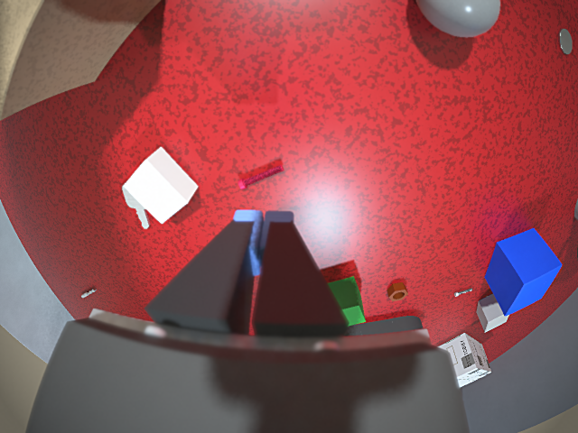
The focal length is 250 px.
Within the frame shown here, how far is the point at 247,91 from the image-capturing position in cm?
11.2

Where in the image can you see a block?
(161,186)

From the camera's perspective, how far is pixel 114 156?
13.3cm

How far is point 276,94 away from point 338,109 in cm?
3.2

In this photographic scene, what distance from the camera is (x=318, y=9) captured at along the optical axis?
0.086 metres

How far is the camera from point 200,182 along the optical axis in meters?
0.145

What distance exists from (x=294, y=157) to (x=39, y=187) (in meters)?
0.239

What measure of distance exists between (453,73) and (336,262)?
0.490 feet

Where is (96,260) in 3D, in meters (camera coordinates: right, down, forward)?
(-0.200, 0.046, 0.201)

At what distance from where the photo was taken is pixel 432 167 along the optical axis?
13.2 cm

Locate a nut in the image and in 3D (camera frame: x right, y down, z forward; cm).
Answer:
(396, 289), at (9.1, 6.2, 19.2)

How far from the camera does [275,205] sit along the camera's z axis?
15.3 centimetres

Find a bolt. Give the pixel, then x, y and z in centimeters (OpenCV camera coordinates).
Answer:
(259, 177), at (-1.6, -2.2, 13.6)

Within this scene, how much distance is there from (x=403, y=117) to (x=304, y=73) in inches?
2.23

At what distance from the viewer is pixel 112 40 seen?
8.0 centimetres

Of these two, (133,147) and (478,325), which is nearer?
(133,147)

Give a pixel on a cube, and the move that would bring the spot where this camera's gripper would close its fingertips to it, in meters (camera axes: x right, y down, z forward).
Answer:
[521, 271], offset (0.197, 0.041, 0.040)

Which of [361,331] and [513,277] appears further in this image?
[361,331]

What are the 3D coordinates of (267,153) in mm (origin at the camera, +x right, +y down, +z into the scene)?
(-12, -34, 133)

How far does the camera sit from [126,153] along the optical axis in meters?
0.133

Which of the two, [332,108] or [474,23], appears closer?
[474,23]

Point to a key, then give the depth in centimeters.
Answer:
(137, 207), 15.3 centimeters
